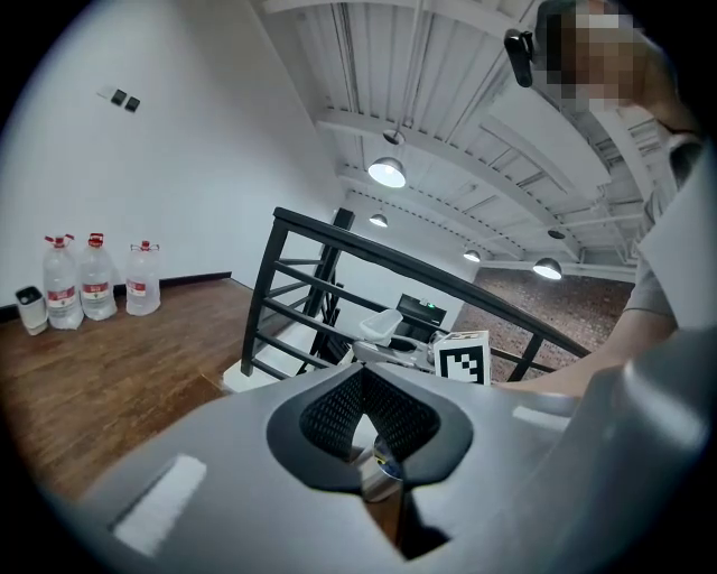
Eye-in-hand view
Camera distance of the spot at pixel column 355, row 248 (feet)? Number only. Answer: 2.2
How far away from the viewer does the spot at pixel column 346, row 158 sit (feet)? Number only. Answer: 11.7
the depth at the spot at pixel column 406, row 302 (feet)? Number only. Answer: 20.7
Along the viewing direction, how far away is the spot at pixel column 480, row 216 (feet)? Number only. Answer: 11.8
Estimate depth: the spot at pixel column 449, row 302. [feet] Number only. Answer: 19.8
